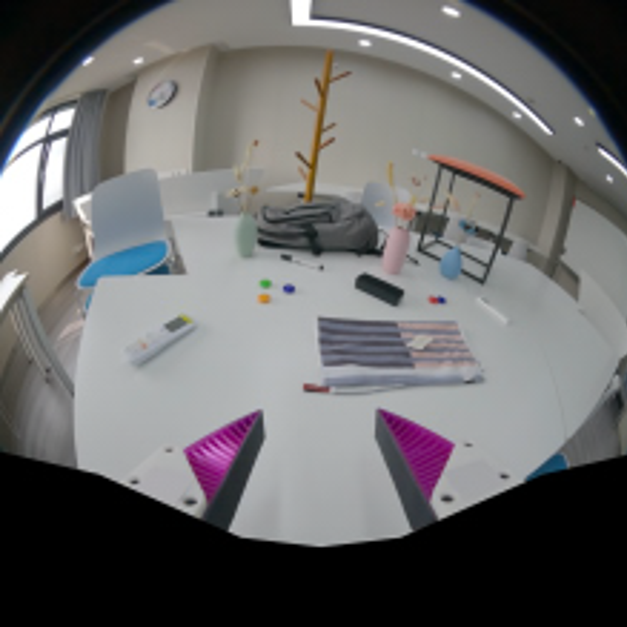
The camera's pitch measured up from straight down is 55°.
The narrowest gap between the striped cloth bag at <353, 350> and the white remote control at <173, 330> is 0.25 m.
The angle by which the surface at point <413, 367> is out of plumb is 88°.
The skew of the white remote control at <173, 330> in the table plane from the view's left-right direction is 60°.
